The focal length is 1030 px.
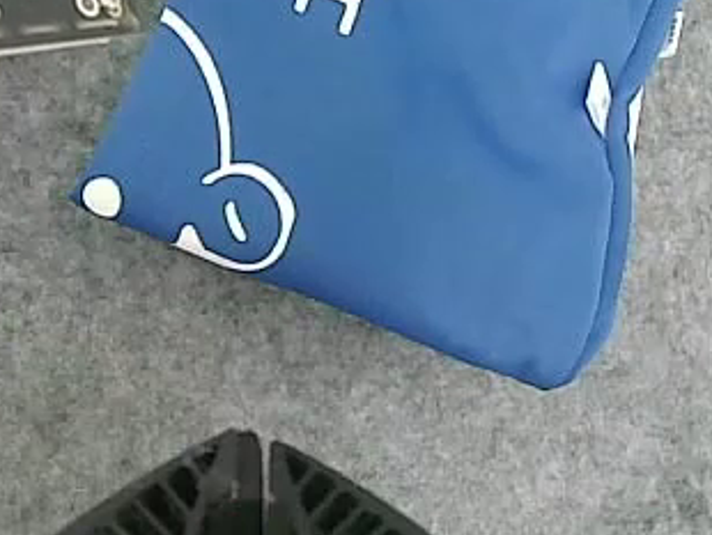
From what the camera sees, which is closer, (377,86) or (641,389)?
(377,86)

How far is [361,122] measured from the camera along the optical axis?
0.893ft

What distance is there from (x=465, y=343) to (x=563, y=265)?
0.114 feet

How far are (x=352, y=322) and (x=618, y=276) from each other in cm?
7.8

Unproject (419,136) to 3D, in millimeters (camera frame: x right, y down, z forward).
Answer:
(17, -35, 277)

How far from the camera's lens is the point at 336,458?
30.2 centimetres

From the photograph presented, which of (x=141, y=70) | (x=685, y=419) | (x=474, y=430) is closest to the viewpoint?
(x=141, y=70)

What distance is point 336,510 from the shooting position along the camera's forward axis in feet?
0.398

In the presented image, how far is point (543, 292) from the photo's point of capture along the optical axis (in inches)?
11.10

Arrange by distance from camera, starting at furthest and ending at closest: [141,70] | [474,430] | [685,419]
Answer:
[685,419] → [474,430] → [141,70]

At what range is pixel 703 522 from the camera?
35.6 cm

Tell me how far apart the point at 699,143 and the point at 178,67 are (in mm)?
202

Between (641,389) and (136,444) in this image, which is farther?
(641,389)

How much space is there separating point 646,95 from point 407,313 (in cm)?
14.5

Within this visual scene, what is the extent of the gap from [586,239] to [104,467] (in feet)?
0.473

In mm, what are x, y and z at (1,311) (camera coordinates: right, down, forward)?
(-92, 11, 267)

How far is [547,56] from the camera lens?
0.290 metres

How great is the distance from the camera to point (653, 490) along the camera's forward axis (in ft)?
1.144

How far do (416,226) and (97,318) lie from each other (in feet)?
0.292

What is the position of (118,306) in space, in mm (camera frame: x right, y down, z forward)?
(-65, 11, 279)

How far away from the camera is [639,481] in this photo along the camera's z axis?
34.7 centimetres

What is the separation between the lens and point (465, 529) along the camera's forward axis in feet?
1.043
